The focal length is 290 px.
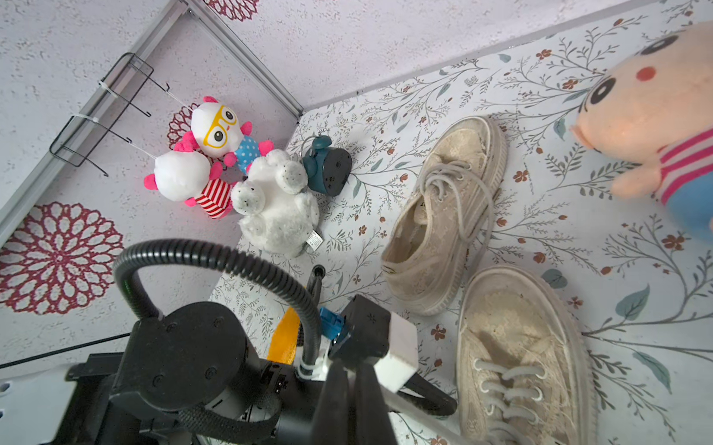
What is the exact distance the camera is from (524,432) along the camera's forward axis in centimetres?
20.2

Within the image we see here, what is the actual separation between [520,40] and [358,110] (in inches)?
13.04

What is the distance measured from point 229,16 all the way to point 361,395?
34.24 inches

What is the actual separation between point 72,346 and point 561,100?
0.962 meters

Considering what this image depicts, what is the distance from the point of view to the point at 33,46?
511 mm

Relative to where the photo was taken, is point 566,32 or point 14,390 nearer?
point 14,390

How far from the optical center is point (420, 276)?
0.308 metres

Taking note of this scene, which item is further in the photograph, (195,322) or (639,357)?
(639,357)

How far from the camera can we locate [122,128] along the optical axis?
0.608 metres

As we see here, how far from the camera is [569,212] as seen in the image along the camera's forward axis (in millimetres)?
307

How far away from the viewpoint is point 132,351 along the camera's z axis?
16.5 centimetres

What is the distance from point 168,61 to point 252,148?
25.5 centimetres

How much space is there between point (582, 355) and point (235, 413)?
258mm

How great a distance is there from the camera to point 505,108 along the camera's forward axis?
41.4 centimetres

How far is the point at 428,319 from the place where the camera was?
1.139 ft

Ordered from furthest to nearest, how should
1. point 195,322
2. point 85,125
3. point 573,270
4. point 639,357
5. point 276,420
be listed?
point 85,125
point 573,270
point 639,357
point 276,420
point 195,322

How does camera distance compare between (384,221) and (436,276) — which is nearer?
(436,276)

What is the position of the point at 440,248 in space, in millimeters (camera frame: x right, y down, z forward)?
(90, 26, 313)

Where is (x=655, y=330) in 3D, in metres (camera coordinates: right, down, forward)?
(0.235, 0.079, 0.233)

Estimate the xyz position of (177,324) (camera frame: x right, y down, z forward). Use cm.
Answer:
(-10.8, 5.8, 17.4)

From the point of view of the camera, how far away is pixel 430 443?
290 millimetres

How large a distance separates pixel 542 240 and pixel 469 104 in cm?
24.6

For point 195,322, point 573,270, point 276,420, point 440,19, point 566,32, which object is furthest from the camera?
point 440,19
